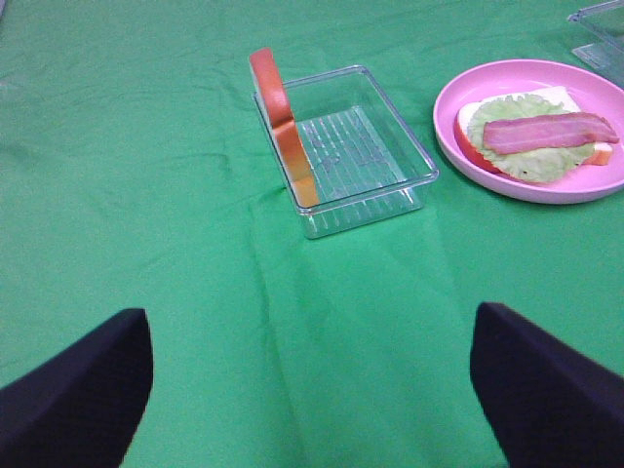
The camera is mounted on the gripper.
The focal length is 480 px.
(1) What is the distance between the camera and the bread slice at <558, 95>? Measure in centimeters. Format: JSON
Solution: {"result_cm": 53.3}
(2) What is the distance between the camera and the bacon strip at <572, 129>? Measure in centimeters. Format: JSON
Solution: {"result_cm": 47.3}
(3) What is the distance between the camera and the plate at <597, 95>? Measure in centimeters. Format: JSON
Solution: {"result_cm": 53.3}
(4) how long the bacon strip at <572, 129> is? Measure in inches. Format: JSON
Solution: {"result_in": 5.1}
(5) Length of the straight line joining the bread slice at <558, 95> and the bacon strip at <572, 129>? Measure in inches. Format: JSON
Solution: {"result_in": 3.1}
